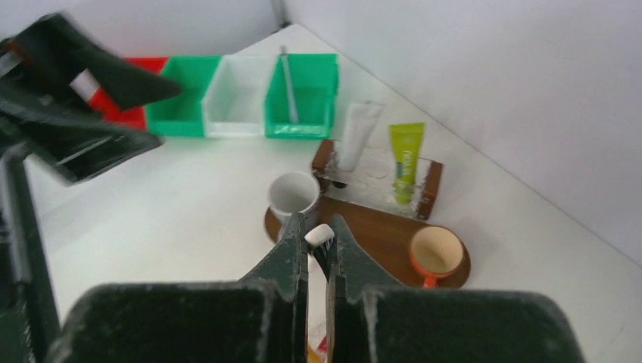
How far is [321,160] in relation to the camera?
500 millimetres

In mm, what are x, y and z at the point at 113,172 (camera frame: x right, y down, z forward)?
(-412, -17, 633)

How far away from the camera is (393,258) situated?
45.8 cm

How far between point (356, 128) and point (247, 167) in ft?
0.802

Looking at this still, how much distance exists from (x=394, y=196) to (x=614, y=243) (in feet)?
1.023

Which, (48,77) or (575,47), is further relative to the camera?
(575,47)

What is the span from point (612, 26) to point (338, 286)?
0.420 meters

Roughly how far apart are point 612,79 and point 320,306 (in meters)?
0.428

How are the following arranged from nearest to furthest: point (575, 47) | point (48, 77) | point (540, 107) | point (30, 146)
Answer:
point (30, 146), point (48, 77), point (575, 47), point (540, 107)

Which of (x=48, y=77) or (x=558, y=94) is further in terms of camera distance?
(x=558, y=94)

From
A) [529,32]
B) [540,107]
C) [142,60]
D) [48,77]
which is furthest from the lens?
[142,60]

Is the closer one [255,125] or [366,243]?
[366,243]

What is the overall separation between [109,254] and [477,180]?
62.2cm

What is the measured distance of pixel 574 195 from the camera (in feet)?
1.529

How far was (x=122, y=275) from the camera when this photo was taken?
1.675 ft

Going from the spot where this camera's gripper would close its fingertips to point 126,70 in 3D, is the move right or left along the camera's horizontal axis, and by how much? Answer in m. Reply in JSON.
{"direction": "left", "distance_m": 0.193}

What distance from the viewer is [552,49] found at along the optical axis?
38.0 cm

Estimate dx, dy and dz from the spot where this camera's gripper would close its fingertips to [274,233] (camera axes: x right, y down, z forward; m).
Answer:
(-0.074, 0.062, 0.349)

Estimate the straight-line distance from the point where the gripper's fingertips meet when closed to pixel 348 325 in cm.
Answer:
10.0

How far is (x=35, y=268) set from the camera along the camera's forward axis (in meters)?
0.539

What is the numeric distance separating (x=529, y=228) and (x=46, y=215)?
2.708 feet

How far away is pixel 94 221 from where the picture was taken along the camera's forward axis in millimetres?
574

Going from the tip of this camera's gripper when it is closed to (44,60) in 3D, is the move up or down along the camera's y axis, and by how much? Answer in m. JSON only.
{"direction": "up", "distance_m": 0.122}

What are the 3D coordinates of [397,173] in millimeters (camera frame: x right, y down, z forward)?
(105, -12, 470)

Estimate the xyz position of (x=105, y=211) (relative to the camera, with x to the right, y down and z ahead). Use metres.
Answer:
(-0.393, 0.054, 0.583)

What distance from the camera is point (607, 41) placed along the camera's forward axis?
1.093 feet

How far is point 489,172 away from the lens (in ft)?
1.801
